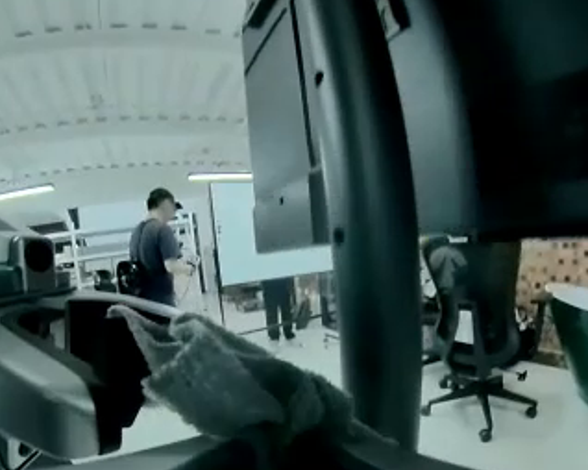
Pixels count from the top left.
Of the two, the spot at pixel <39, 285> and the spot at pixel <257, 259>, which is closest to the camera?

the spot at pixel <39, 285>

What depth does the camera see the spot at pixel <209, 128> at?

3.637 m

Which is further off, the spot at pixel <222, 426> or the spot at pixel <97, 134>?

the spot at pixel <97, 134>

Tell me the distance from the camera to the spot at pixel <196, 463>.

0.060 m

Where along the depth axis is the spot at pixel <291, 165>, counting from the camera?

0.456 m

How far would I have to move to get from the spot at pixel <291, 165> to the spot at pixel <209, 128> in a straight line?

3.619 m

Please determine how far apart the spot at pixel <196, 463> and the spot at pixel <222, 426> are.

0.020 m

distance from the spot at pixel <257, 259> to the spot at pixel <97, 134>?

2.573 m

